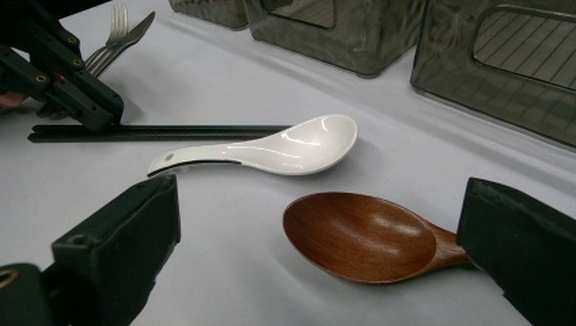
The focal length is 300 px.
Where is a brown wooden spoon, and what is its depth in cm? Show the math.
Position in the image: (360, 235)
Edge pixels: (367, 282), (383, 200)
Apparent size = sqrt((383 - 367)^2 + (282 - 200)^2) = 84 px
Real size ≈ 3.7 cm
Depth = focal length * real size / apparent size = 300 * 3.7 / 84 = 13.2 cm
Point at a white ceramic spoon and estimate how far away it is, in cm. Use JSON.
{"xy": [272, 144], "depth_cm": 17.6}
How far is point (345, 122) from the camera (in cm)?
16.2
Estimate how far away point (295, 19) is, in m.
0.242
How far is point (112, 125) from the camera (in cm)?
22.8
